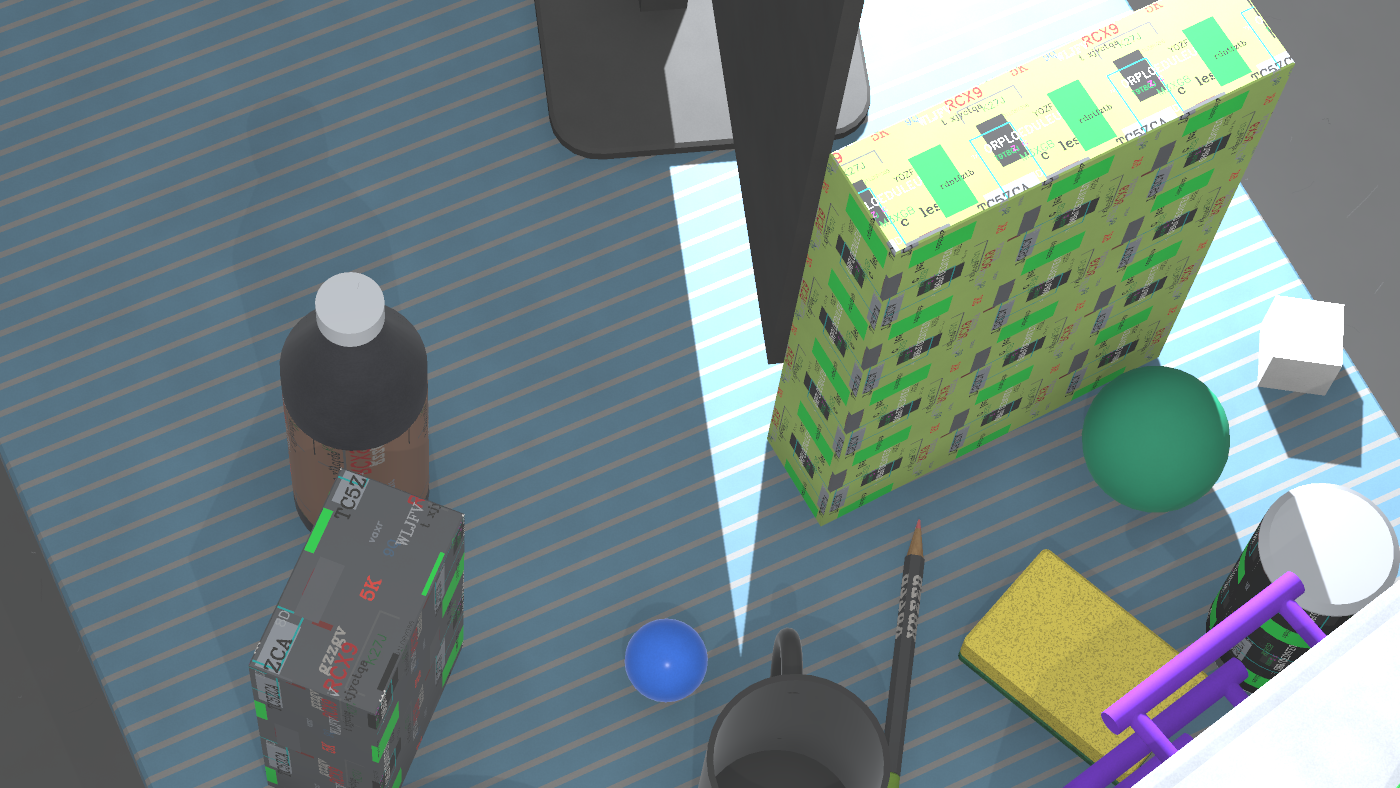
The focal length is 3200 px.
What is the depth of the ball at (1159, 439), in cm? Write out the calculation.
Real size ≈ 7.1 cm
Opposite edges: (1082, 439), (1229, 439)
Apparent size = 1229 - 1082 = 147 px
Depth = focal length × real size / apparent size = 3200 × 7.1 / 147 = 154.6 cm
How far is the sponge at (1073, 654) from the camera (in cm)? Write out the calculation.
Real size ≈ 7.0 cm
Opposite edges: (1027, 713), (1115, 603)
Apparent size = √((1115 - 1027)² + (713 - 603)²) = 141 px
Depth = focal length × real size / apparent size = 3200 × 7.0 / 141 = 158.9 cm
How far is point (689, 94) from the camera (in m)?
1.678
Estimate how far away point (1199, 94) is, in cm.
136.7
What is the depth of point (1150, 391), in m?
1.557
